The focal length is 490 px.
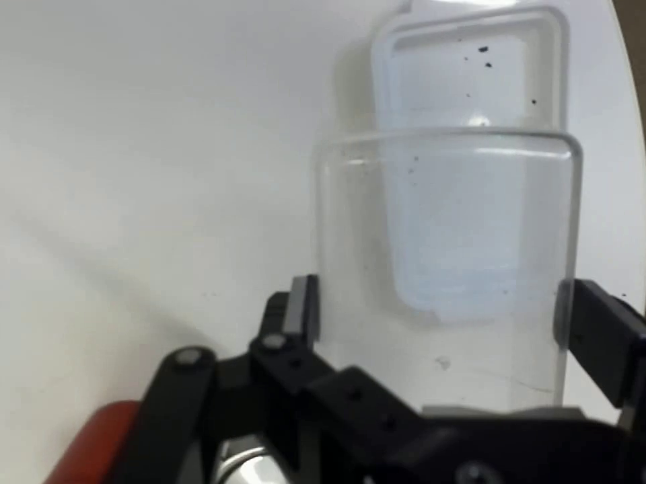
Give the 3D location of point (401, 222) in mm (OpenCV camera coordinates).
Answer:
(37, -9, 232)

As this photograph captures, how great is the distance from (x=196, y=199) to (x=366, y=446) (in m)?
0.24

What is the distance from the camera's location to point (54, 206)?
313mm

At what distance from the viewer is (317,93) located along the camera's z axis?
276 millimetres

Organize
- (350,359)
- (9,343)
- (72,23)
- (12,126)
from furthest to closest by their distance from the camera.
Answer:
(9,343), (12,126), (72,23), (350,359)

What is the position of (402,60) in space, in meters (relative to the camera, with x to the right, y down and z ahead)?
(0.041, -0.094, 0.255)

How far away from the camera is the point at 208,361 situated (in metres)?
0.11

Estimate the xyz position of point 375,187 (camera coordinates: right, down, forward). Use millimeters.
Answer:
(25, -25, 229)

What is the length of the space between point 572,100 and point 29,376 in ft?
1.29

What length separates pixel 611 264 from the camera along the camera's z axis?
285mm

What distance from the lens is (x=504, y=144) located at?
216 mm

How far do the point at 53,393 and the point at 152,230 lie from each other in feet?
0.51

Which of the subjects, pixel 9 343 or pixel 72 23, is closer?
pixel 72 23

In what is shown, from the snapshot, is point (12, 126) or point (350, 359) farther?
point (12, 126)

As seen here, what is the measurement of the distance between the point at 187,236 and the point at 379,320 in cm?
14.1

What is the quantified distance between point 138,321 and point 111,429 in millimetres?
71

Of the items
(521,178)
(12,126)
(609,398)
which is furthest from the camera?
(12,126)

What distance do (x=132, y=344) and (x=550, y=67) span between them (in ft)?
1.02

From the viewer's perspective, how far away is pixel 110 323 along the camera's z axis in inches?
13.42

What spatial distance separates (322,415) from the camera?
9.4cm

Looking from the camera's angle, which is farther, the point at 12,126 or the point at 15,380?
the point at 15,380

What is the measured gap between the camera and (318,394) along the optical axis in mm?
94

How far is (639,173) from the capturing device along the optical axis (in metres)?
0.26
